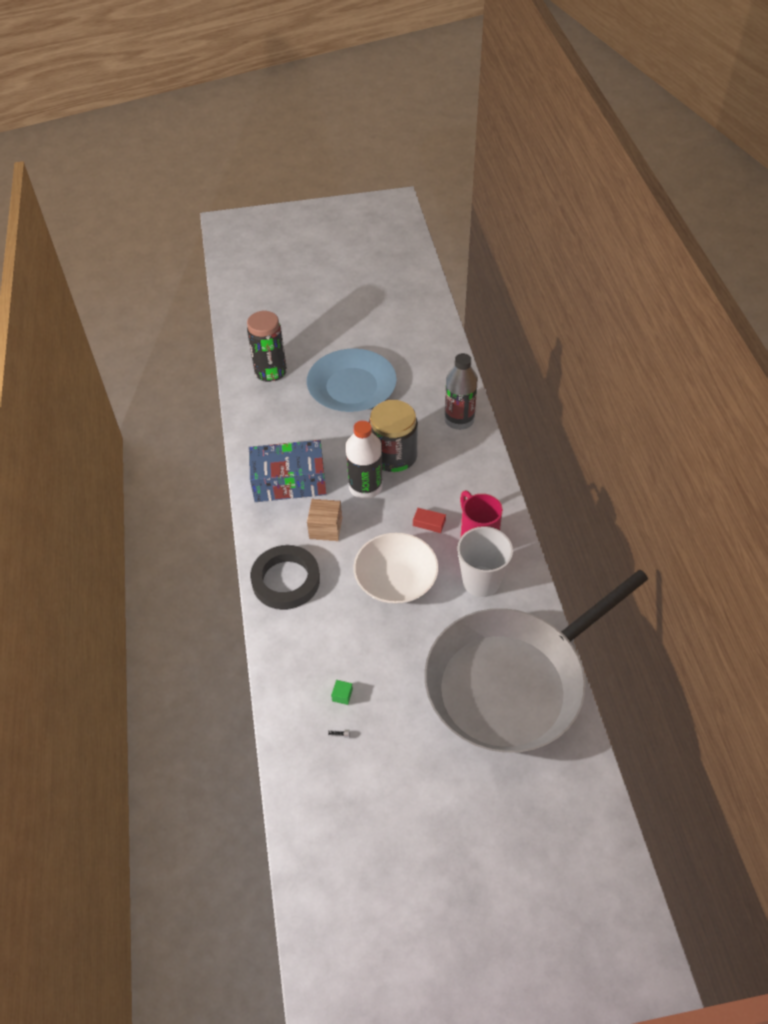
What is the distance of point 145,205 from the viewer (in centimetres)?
346.0

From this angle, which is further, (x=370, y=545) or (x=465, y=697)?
(x=370, y=545)

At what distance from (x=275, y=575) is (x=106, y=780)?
676mm

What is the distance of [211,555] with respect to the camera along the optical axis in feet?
8.140

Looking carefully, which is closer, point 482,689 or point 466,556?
point 482,689

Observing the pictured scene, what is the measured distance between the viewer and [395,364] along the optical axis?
1874mm

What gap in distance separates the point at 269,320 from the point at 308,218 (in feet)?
1.753

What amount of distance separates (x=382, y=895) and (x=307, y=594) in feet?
1.579

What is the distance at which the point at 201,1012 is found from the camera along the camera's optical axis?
1815 mm

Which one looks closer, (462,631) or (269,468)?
(462,631)

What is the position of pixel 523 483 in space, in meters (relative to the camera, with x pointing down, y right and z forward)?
(-0.069, 0.338, 2.258)

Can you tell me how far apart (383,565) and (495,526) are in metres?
0.201

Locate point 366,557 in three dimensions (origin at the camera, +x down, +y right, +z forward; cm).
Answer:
(7.6, -2.9, 156.0)

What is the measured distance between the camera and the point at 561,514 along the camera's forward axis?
1978 mm

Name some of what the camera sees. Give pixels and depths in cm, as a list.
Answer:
- box [286, 471]: 162.4 cm

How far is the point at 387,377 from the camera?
1.832 meters

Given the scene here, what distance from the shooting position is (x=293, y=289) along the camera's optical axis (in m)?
2.024

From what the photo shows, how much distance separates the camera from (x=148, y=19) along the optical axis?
3.720 meters
